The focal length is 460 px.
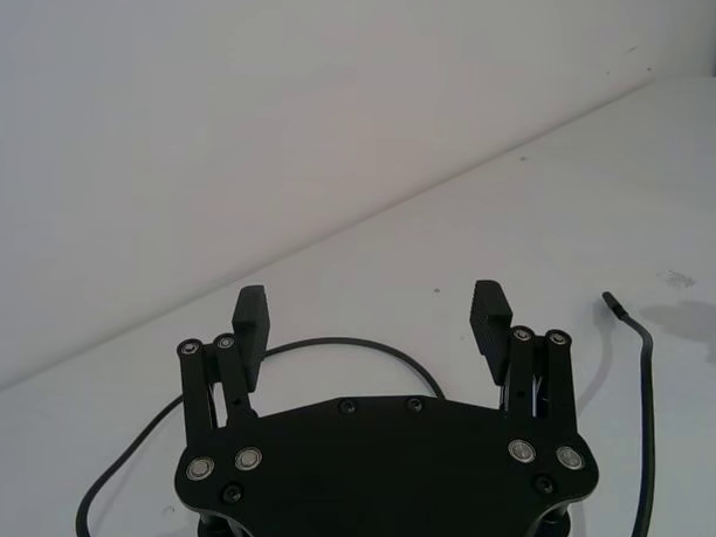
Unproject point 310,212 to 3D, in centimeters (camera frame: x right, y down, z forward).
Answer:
(-4.9, -5.8, 47.5)

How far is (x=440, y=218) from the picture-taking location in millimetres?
465

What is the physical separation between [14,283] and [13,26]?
18.8 centimetres

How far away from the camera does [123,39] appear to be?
13.03 inches

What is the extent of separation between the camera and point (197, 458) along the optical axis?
102mm

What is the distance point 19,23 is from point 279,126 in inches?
7.72

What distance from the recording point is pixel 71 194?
35.6 centimetres

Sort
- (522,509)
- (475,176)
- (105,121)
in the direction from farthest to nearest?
(475,176) > (105,121) > (522,509)

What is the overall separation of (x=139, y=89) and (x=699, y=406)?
1.394 feet

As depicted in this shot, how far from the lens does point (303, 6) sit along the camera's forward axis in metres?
0.39

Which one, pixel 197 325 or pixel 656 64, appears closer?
pixel 197 325

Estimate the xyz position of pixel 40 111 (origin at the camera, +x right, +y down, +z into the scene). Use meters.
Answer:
(-0.226, -0.112, 0.324)

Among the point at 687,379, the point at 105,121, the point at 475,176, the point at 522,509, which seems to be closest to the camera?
the point at 522,509

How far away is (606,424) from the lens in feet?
0.83

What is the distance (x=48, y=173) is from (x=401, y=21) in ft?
1.10

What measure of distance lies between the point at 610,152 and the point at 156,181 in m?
0.47

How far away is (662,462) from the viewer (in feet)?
0.76

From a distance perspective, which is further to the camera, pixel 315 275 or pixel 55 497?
pixel 315 275

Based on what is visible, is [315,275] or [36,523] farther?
[315,275]

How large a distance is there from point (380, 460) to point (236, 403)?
0.05m

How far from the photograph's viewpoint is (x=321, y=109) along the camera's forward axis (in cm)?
43.5

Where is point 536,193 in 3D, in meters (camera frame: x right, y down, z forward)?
(0.180, -0.076, 0.463)

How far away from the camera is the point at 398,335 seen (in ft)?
1.13
